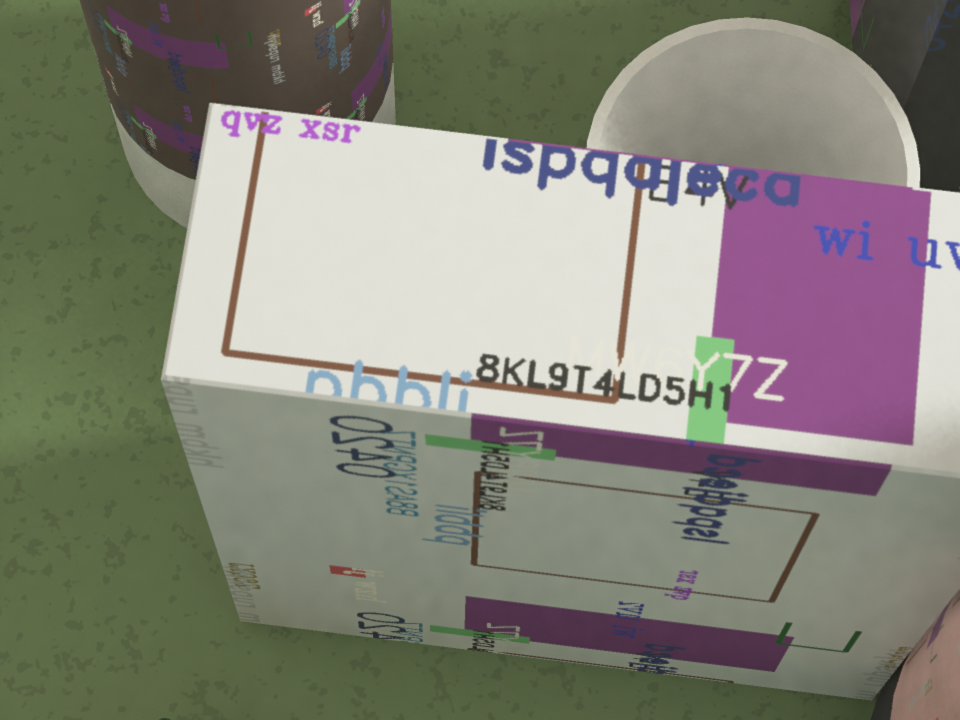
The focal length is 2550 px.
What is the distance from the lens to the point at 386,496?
1.739 feet

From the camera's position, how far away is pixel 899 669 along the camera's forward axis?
2.056 ft

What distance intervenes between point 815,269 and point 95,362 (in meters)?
0.260

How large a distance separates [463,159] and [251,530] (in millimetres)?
121

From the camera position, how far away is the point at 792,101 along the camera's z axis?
2.126 feet

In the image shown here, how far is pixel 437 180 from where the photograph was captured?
19.19 inches

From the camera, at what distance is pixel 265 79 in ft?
1.960

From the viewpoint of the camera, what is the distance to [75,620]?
2.161ft

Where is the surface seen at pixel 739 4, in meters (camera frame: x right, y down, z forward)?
(0.073, -0.100, 0.719)

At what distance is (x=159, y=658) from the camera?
2.151 feet

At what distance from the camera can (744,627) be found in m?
0.598

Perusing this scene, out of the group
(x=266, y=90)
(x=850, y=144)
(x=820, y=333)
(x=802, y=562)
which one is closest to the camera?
(x=820, y=333)

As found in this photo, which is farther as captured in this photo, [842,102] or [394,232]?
[842,102]

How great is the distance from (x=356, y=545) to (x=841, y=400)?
0.459 feet

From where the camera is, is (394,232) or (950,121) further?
(950,121)

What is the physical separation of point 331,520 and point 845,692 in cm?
16.5

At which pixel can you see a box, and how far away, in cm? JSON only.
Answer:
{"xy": [571, 400], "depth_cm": 47.3}

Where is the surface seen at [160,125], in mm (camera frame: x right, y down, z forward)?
(-79, -58, 631)
